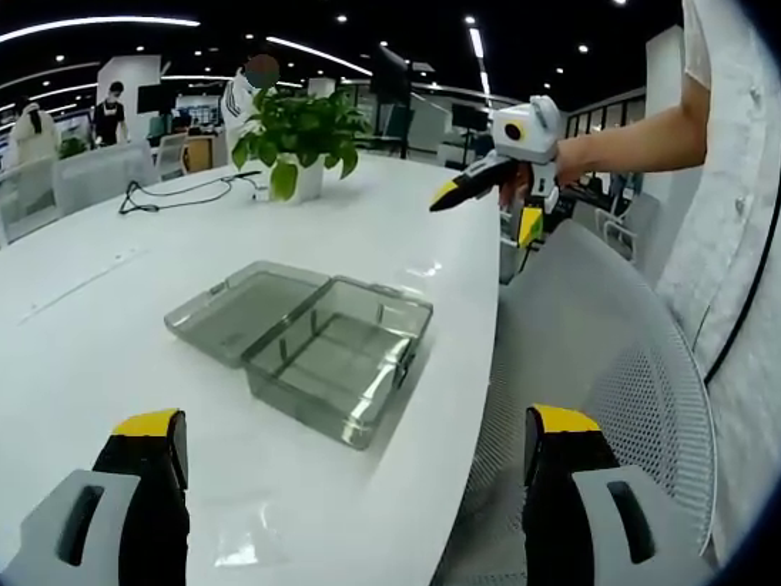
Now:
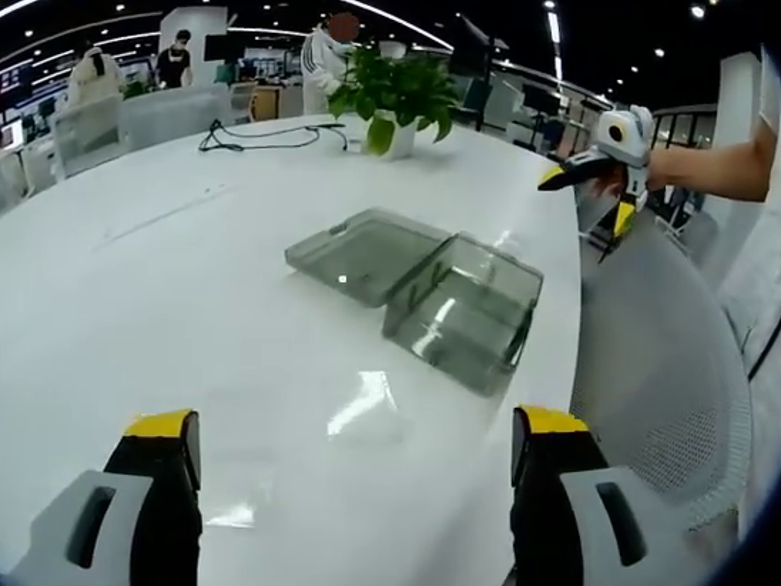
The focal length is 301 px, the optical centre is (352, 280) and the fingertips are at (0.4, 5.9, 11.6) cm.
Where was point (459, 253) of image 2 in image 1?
[341, 296]
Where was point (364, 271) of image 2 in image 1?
[235, 332]
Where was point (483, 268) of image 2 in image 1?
[370, 308]
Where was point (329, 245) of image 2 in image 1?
[210, 307]
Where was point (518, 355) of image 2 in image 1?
[400, 399]
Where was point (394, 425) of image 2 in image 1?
[257, 489]
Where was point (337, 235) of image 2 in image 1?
[217, 295]
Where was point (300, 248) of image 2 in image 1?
[178, 314]
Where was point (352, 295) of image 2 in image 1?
[219, 359]
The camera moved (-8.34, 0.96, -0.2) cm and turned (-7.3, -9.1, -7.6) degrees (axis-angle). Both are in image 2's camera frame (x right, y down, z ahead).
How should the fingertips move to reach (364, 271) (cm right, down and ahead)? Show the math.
Same point in image 1: (235, 332)
Lens distortion: too large to triangulate
Depth ≈ 28.8 cm
Right of the camera = (x - centre x) × depth / focal length = (364 - 352) × 28.8 / 301 = 1.1 cm
Down from the camera = (y - centre y) × depth / focal length = (271 - 280) × 28.8 / 301 = -0.9 cm
Offset = (right, down, depth) - fingertips = (1.1, -0.9, 28.8) - (0.4, 5.9, 11.6) = (0.7, -6.8, 17.2) cm
Would the fingertips close on that exact spot? no
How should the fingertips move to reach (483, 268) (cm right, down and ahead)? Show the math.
Same point in image 1: (370, 308)
Lens distortion: too large to triangulate
Depth ≈ 32.7 cm
Right of the camera ≈ 15.3 cm
Down from the camera ≈ -1.4 cm
Offset = (right, down, depth) - fingertips = (15.3, -1.4, 32.7) - (0.4, 5.9, 11.6) = (14.9, -7.3, 21.1) cm
Would the fingertips close on that exact spot? no
